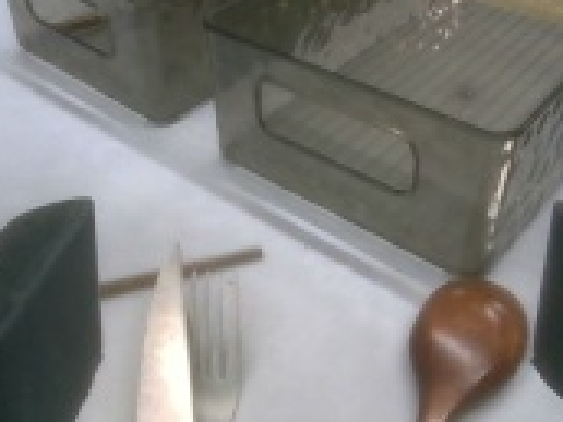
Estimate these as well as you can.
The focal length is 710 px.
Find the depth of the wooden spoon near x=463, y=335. The wooden spoon near x=463, y=335 sits 0.266 m from the camera.
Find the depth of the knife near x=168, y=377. The knife near x=168, y=377 sits 0.251 m from the camera.
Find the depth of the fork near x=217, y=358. The fork near x=217, y=358 sits 0.275 m from the camera.
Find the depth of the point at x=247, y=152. The point at x=247, y=152 sits 0.355 m from the camera.
